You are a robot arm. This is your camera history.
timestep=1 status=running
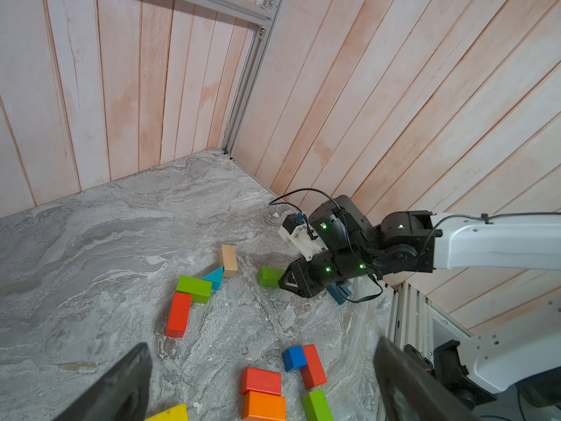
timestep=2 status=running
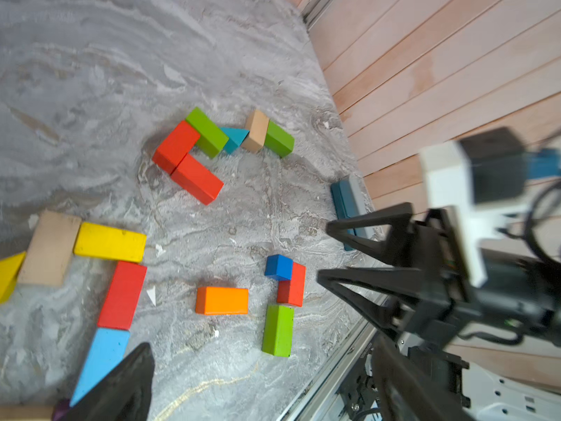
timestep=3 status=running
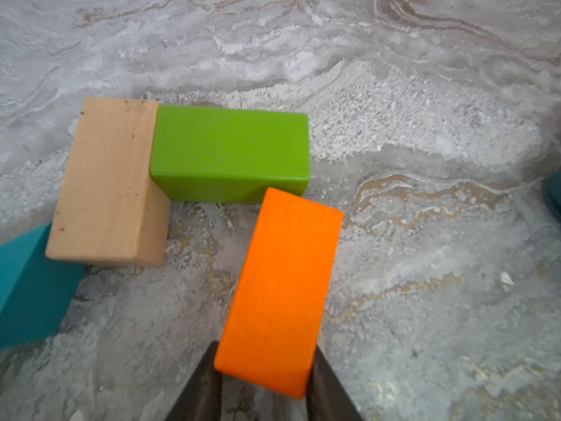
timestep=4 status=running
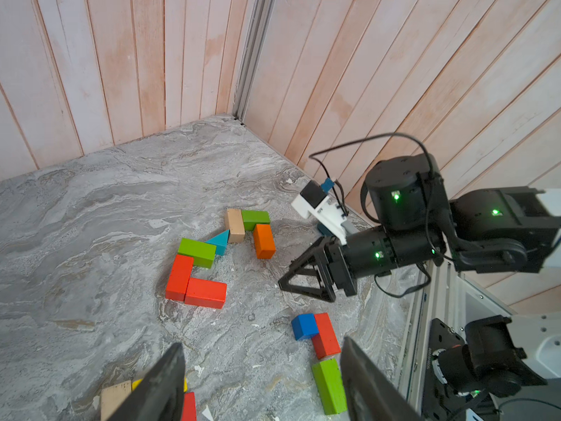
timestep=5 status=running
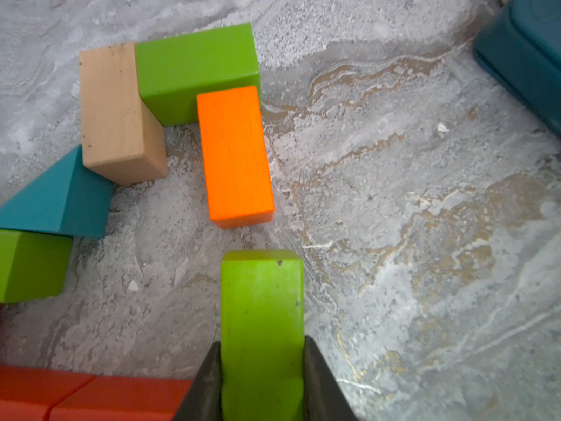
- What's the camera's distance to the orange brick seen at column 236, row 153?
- The range from the camera to the orange brick seen at column 236, row 153 is 10.8 cm.
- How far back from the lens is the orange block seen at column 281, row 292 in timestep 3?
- The orange block seen at column 281, row 292 in timestep 3 has a depth from the camera of 7.4 cm.
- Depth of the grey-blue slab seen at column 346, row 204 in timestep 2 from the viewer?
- The grey-blue slab seen at column 346, row 204 in timestep 2 lies at roughly 50.8 cm from the camera.
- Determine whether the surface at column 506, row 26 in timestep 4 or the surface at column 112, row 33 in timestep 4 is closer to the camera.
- Of the surface at column 506, row 26 in timestep 4 and the surface at column 112, row 33 in timestep 4, the shallower in depth is the surface at column 112, row 33 in timestep 4.
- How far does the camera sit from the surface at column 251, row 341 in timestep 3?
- From where the picture was taken, the surface at column 251, row 341 in timestep 3 is about 7.0 cm away.
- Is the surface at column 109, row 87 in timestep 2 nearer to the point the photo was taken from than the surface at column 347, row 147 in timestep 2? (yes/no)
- yes
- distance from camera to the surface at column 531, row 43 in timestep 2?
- Looking through the camera, the surface at column 531, row 43 in timestep 2 is about 45.9 cm away.
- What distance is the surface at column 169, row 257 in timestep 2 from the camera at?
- Measured from the camera, the surface at column 169, row 257 in timestep 2 is 28.0 cm away.
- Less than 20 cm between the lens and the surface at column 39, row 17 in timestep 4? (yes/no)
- no
